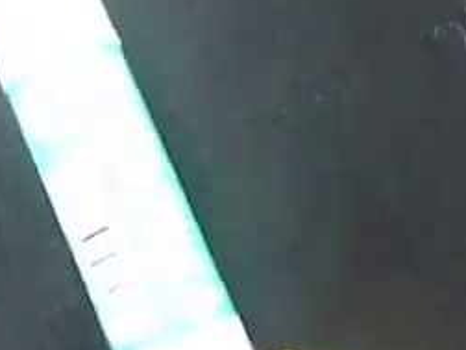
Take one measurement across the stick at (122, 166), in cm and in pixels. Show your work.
Actual size ≈ 2.4 cm
Opposite edges: (50, 198), (166, 148)
Size in pixels = sqrt((166 - 50)^2 + (198 - 148)^2) = 126 px
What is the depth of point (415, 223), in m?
0.17
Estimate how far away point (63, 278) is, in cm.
16.2
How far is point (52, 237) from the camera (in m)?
0.16
